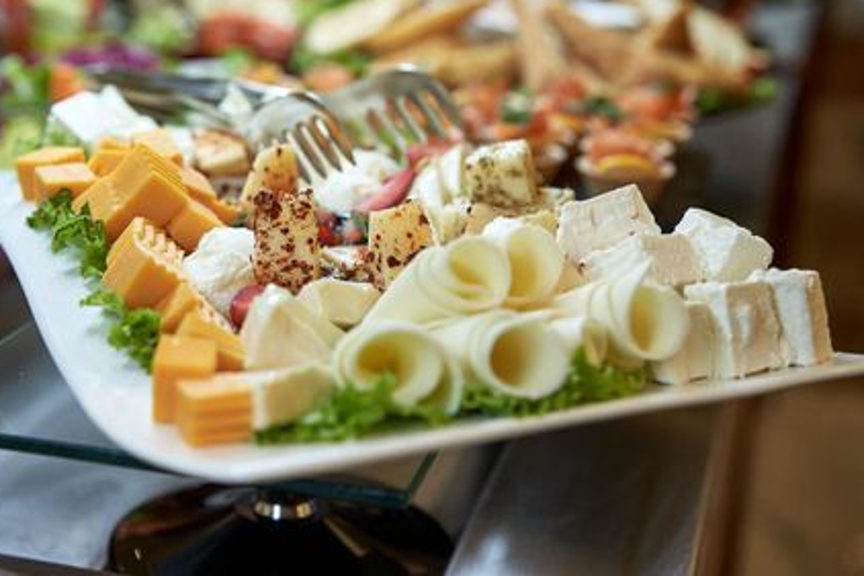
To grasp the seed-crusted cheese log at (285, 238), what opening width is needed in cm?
2.6cm

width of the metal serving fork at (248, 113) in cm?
2.8cm

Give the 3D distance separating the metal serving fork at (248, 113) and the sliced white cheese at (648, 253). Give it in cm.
32.5cm

